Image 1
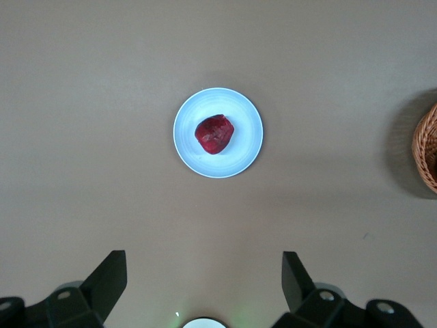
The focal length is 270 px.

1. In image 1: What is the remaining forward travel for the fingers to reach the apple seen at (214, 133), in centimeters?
approx. 38.4 centimeters
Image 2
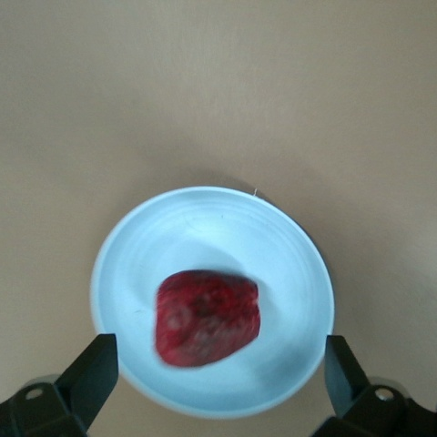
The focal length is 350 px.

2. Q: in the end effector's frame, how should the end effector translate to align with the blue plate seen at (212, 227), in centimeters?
1.5 centimeters left, then 4.7 centimeters up
